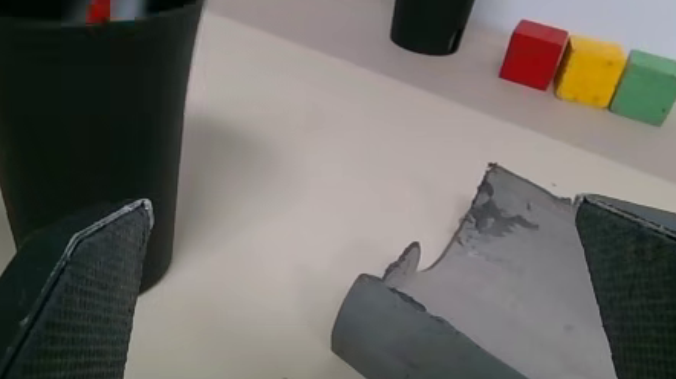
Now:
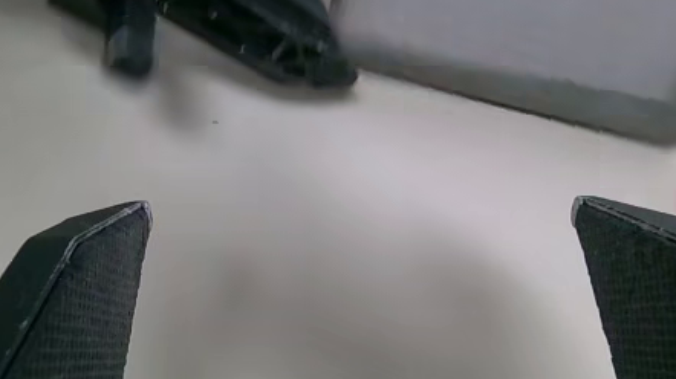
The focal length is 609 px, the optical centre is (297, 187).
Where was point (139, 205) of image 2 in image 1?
on the gripper
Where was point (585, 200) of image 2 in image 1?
on the gripper
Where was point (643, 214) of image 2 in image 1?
on the gripper
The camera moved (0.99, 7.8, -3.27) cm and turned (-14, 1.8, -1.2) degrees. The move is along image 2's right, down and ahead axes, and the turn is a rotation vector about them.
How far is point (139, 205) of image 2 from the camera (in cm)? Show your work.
Same point in image 1: it moves with the camera, so can't triangulate
Depth ≈ 10.2 cm
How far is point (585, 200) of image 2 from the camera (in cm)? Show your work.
Same point in image 1: it moves with the camera, so can't triangulate
Depth ≈ 10.1 cm
